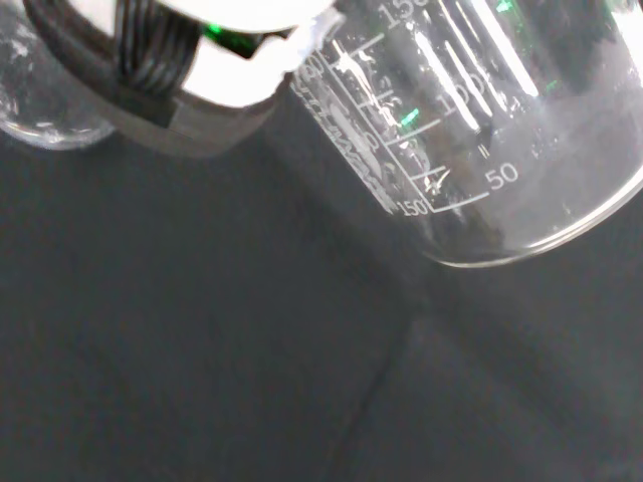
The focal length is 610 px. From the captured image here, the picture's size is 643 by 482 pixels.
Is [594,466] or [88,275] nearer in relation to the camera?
[88,275]

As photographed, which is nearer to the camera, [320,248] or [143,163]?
[143,163]

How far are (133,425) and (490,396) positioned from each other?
205 millimetres

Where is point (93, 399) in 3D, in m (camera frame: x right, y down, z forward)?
(-0.086, 0.059, 0.232)

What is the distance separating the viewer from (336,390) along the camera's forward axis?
0.294 m

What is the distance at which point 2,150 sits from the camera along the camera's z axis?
224mm

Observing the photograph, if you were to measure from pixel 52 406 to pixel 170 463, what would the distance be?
51 millimetres

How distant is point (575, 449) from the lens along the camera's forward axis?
15.37 inches

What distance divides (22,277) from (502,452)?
0.270 metres

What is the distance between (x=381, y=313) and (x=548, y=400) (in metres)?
0.141

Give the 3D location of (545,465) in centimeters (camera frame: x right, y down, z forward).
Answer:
(13.2, 13.4, 37.2)

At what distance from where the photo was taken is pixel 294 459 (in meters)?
0.276

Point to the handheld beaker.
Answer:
[482,130]

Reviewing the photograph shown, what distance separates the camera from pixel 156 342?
24.7 cm

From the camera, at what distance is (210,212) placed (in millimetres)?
268

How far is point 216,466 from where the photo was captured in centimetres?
25.5

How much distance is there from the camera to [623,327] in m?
0.440

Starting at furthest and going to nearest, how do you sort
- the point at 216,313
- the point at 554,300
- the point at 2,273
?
1. the point at 554,300
2. the point at 216,313
3. the point at 2,273
